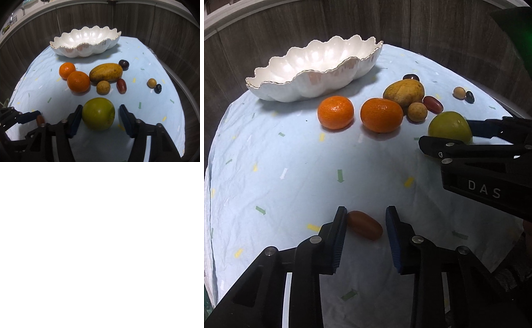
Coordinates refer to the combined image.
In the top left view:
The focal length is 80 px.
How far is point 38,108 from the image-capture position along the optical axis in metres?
0.129

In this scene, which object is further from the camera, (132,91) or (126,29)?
(126,29)

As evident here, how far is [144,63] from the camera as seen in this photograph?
213mm

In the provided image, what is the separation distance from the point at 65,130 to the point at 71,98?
0.308 ft

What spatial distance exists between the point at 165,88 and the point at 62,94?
0.828ft

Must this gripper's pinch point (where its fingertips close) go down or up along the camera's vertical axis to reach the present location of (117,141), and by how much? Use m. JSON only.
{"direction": "down", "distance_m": 0.050}

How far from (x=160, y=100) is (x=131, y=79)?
8.7 centimetres

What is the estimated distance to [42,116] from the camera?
0.120 m

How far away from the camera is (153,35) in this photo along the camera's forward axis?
0.281 meters

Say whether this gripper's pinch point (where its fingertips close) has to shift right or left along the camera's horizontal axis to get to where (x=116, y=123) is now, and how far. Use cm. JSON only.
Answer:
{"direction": "right", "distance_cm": 2.5}

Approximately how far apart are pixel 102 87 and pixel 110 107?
0.177ft

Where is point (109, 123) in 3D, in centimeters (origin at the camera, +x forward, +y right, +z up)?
(8.9, 1.1, -4.8)

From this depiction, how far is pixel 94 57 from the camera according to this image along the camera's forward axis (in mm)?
241

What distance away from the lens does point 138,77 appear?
6.91 inches

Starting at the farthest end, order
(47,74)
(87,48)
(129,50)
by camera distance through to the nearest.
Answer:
(129,50)
(47,74)
(87,48)

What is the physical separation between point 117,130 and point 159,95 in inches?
4.96

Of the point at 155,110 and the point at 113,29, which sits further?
the point at 113,29

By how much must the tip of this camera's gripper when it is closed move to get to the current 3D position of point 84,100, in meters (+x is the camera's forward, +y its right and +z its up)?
(0.016, -0.033, 0.008)

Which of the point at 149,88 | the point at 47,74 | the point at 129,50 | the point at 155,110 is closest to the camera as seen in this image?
the point at 155,110

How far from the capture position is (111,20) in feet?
1.574

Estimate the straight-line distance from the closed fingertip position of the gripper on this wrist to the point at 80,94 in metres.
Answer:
0.054

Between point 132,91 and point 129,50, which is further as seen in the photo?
point 129,50

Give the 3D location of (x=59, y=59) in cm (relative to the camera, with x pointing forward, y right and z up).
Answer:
(24.7, -15.6, 9.8)

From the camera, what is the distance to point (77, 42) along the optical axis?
325 mm

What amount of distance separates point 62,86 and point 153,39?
1.577 ft

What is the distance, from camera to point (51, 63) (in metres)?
0.238

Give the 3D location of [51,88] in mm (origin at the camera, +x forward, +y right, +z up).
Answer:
(166, -127, -6)
